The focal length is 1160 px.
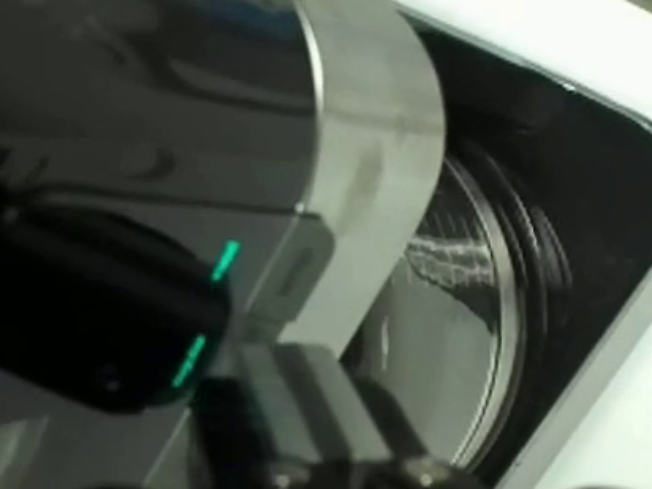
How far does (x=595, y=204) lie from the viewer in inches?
14.12

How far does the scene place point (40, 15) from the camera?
10.7 cm

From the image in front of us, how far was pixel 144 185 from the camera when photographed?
12.6 centimetres

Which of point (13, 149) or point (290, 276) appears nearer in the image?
point (13, 149)

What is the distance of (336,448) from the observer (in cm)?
14.4

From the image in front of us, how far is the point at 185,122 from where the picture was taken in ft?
0.424

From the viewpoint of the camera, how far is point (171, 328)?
0.133 m

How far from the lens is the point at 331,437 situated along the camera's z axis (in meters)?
0.147

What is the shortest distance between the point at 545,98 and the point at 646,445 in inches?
4.53

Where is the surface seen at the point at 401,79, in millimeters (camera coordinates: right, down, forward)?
(10, -25, 182)

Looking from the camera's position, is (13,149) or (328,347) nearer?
(13,149)

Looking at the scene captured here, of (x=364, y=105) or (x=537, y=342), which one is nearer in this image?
(x=364, y=105)

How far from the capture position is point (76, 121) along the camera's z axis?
113 millimetres

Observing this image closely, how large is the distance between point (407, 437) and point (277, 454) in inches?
0.73

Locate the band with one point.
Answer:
(385, 109)

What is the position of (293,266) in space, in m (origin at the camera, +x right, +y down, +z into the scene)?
(-0.005, 0.003, 0.161)

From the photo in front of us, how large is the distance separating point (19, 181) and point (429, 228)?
0.239 m

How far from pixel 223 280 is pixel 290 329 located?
0.090 ft
